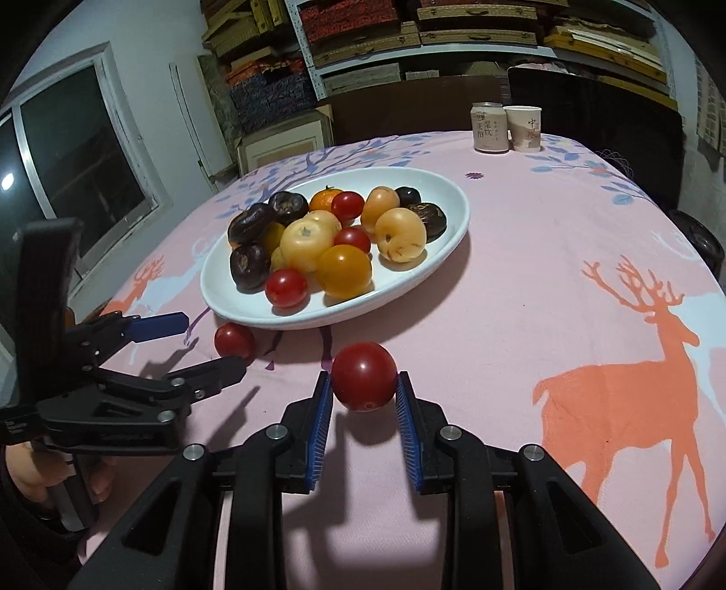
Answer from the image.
**Length of the straight line joining pixel (523, 180) and pixel (276, 310) (inches)? Format: JSON**
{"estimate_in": 13.3}

**quick check: pixel (517, 467) or pixel (523, 180) closer to cam? Format: JSON**
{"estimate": "pixel (517, 467)"}

**Which is closer: pixel (301, 122), pixel (311, 440)? Format: JSON**
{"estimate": "pixel (311, 440)"}

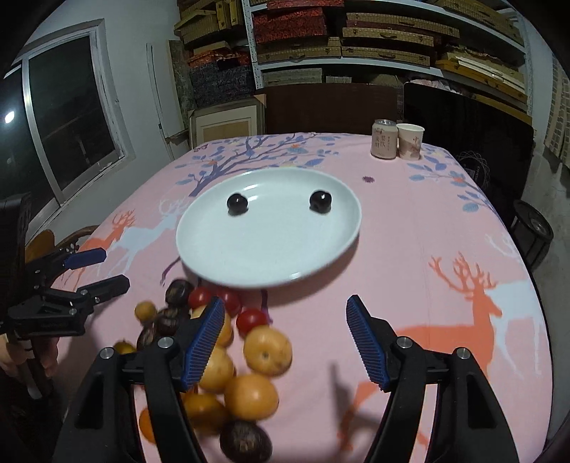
**Length of the straight line joining pixel (232, 76) and pixel (133, 128) (inches)? Format: JSON**
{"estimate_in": 31.2}

**quick check: pixel (133, 128) or pixel (232, 76) closer to cam? Format: JSON**
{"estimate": "pixel (133, 128)"}

**Which is closer: pixel (219, 380), pixel (242, 329)? Format: JSON**
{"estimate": "pixel (219, 380)"}

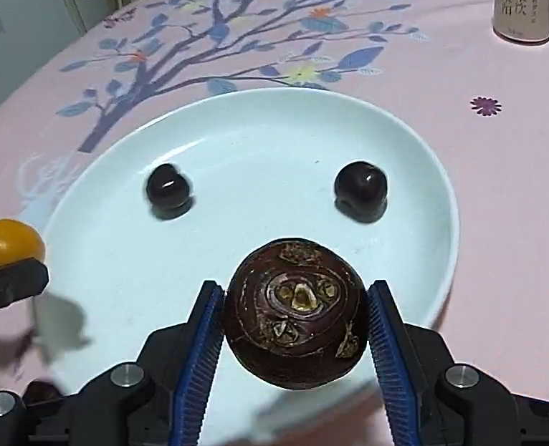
**Length of the straight line joining pixel (298, 16) and pixel (64, 1) (inches)? Format: JSON**
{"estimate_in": 50.5}

**quick check: pixel (64, 1) or pixel (298, 16) closer to cam? Format: JSON**
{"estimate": "pixel (298, 16)"}

**Which is closer: pixel (302, 371), pixel (436, 440)? Format: JSON**
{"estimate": "pixel (436, 440)"}

